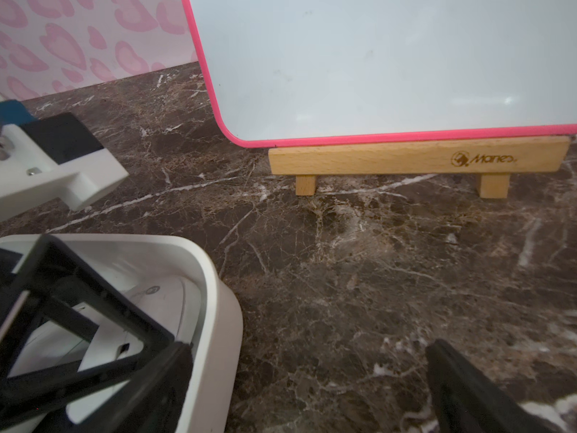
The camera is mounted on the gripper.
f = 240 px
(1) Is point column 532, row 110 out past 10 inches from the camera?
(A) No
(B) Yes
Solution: A
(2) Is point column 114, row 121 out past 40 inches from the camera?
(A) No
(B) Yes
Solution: A
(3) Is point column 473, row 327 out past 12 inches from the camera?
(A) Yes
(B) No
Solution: B
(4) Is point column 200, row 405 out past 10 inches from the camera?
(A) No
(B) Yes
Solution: A
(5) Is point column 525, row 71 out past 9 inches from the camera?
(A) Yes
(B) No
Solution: B
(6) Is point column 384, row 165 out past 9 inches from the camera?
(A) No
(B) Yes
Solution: A
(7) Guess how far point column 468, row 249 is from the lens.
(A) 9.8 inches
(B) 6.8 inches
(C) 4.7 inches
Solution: B
